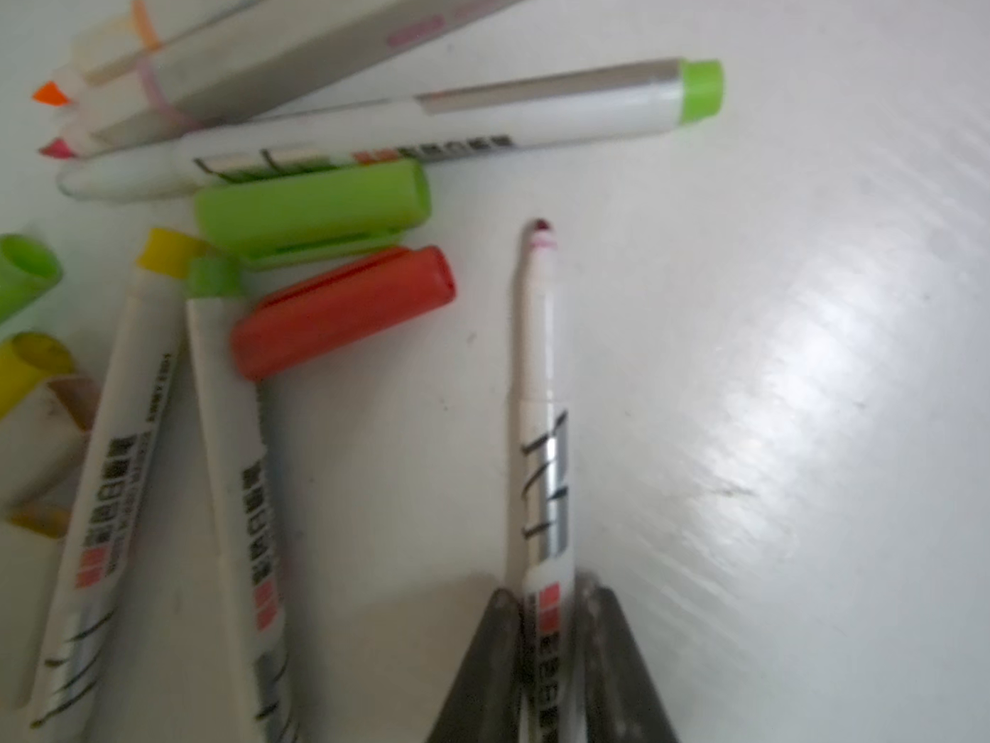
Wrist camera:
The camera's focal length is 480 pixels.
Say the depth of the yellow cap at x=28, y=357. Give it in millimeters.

About 96 mm

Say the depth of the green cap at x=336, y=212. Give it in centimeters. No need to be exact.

About 9 cm

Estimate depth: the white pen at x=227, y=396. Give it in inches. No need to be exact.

About 4 in

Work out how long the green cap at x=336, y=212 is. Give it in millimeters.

About 43 mm

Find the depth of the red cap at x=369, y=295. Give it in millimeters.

About 90 mm

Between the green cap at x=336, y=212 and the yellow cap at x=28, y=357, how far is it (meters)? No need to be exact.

About 0.07 m

